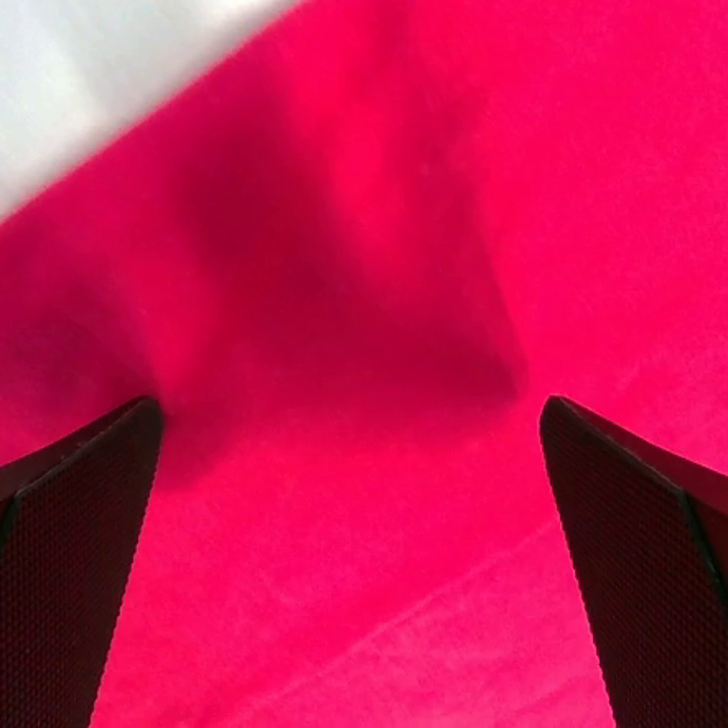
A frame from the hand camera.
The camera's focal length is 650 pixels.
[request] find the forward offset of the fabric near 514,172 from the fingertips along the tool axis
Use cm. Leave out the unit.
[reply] 3.4
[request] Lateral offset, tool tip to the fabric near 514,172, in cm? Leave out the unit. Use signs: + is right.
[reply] 3.6
